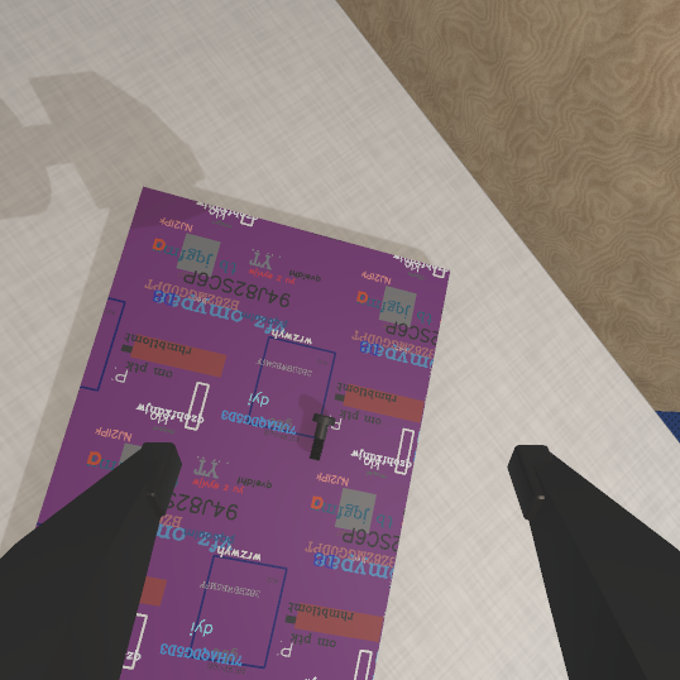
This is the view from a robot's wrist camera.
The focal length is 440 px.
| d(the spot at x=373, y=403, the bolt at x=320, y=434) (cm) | 3.3 |
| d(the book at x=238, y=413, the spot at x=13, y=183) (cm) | 17.0 |
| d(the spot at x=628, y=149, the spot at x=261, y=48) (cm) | 44.5 |
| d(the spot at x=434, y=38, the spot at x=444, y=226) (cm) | 50.8 |
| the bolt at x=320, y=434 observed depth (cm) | 21.6 |
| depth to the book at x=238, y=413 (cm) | 21.9 |
